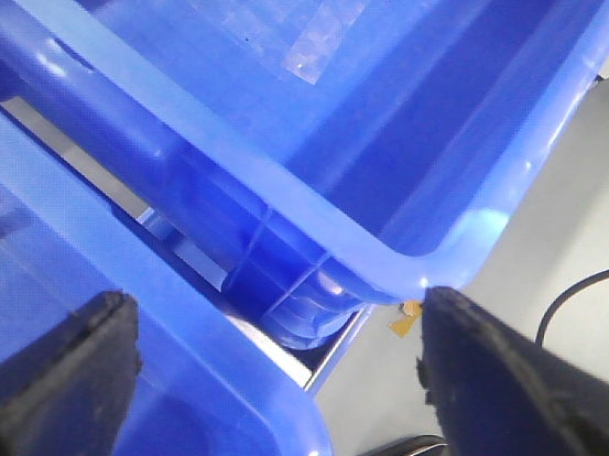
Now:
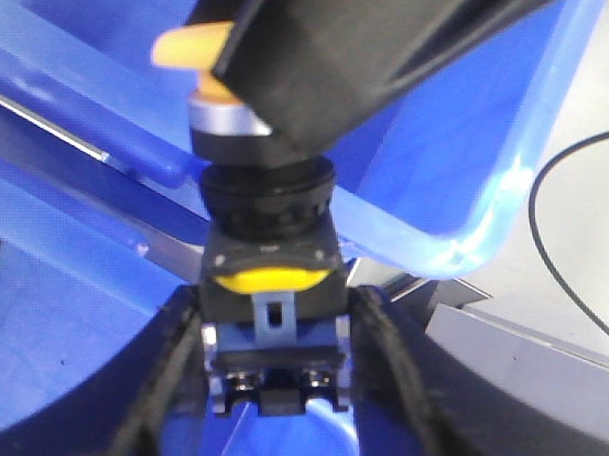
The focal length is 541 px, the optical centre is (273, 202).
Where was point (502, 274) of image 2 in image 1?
hidden
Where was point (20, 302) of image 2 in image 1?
out of view
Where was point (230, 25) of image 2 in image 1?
out of view
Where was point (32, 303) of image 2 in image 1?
out of view
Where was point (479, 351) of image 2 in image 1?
out of view
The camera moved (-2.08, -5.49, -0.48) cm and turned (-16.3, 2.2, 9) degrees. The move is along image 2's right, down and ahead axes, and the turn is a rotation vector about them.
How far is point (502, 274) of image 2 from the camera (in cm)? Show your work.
Same point in image 1: hidden, so can't triangulate
Estimated depth ≈ 115.5 cm
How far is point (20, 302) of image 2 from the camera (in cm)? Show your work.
Same point in image 1: out of view, so can't triangulate
Estimated depth ≈ 30.2 cm
